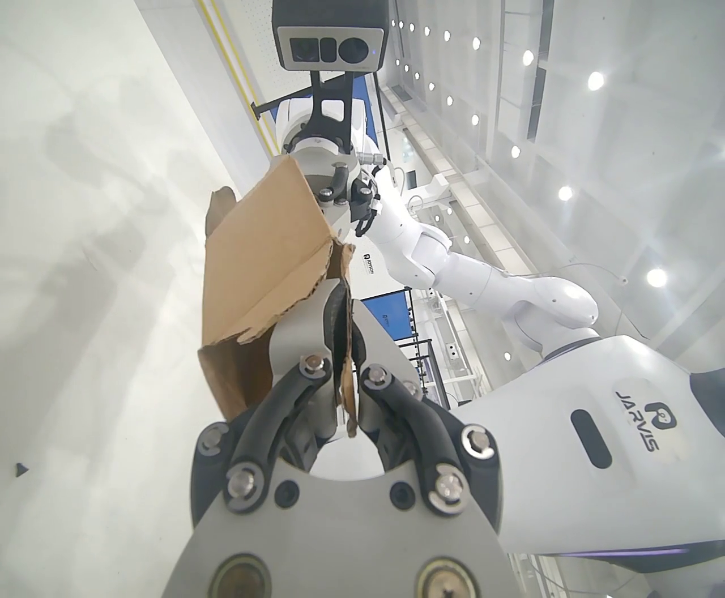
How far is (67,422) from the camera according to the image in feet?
0.576

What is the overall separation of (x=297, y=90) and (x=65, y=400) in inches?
115.77

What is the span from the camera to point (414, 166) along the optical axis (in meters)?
6.355

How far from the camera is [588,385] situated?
335 millimetres

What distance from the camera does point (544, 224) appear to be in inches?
181.77

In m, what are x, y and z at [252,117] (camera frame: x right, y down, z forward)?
(-0.860, -1.716, 2.424)

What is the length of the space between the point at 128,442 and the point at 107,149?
27.9cm

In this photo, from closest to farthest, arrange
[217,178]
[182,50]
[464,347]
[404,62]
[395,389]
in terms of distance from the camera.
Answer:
[395,389] → [217,178] → [182,50] → [464,347] → [404,62]

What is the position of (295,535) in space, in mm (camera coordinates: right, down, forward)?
(-10, 45, 51)

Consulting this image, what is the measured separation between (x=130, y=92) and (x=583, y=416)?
0.674 meters

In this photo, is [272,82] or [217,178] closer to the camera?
[217,178]

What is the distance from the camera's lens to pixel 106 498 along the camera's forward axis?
186mm

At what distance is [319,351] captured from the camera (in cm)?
9.5

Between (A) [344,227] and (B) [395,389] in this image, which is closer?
(B) [395,389]

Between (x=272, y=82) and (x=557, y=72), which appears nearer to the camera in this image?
(x=272, y=82)

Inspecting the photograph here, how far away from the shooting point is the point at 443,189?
610.0 centimetres

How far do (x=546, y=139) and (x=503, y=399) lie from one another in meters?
5.483

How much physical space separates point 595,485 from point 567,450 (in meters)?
0.045

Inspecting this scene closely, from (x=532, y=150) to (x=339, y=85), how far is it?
5.832 meters

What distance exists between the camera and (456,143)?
19.988ft

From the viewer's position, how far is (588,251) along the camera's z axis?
158.93 inches

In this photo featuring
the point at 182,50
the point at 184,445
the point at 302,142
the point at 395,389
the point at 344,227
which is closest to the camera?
the point at 395,389

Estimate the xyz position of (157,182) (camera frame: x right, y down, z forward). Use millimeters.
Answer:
(-227, -146, 314)
